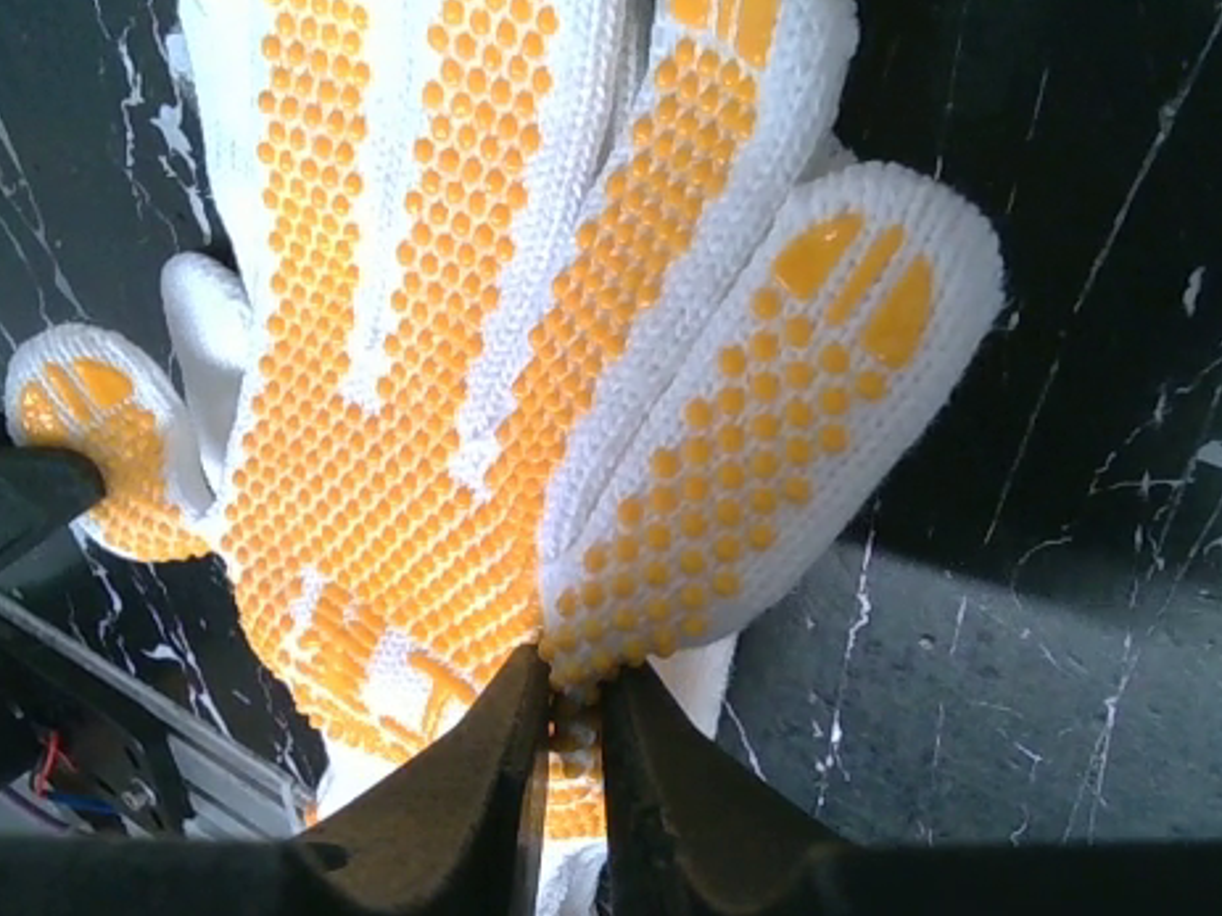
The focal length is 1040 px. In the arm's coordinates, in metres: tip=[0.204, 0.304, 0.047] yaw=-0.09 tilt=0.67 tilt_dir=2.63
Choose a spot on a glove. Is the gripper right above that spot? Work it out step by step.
Glove: pixel (552, 368)
Where the gripper would land: (702, 556)
Gap right in the image ≈ -0.011 m
Gap up in the image ≈ 0.041 m
Image right, in the arm's axes = (cos(yaw), sin(yaw)) = (cos(-0.09), sin(-0.09)) = (0.996, -0.090)
Image up, in the arm's axes = (-sin(yaw), cos(yaw)) = (0.090, 0.996)
Move = gap right * image right + gap up * image up = -0.011 * (0.996, -0.090) + 0.041 * (0.090, 0.996) = (-0.007, 0.042) m
Goal = tip + move = (0.204, 0.304) + (-0.007, 0.042) = (0.197, 0.346) m
Length of the move = sqrt((-0.007)^2 + 0.042^2) = 0.043 m
Lined up (within 0.02 m)? 0.043 >= 0.02, so no
